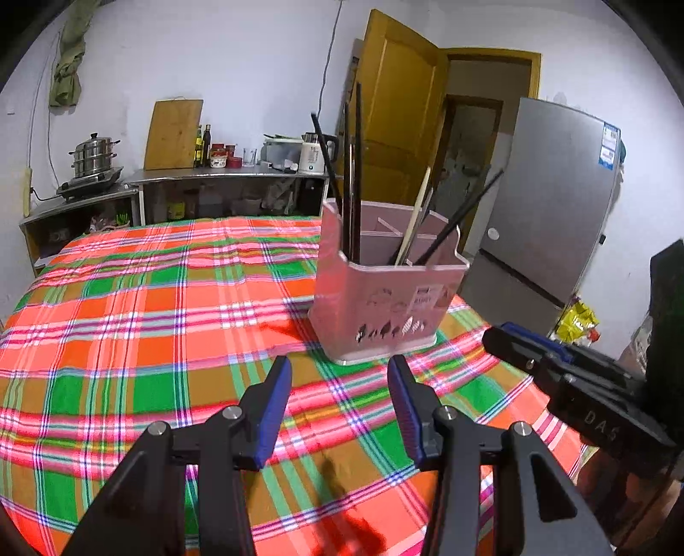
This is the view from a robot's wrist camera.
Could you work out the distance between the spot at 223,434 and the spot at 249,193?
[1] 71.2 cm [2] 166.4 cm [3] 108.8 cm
[2]
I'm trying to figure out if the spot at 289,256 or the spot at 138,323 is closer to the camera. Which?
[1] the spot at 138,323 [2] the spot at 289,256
[1]
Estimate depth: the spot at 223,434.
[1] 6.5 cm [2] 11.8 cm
[1]
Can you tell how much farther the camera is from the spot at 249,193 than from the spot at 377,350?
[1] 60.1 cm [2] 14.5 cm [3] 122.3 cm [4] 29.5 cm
[3]
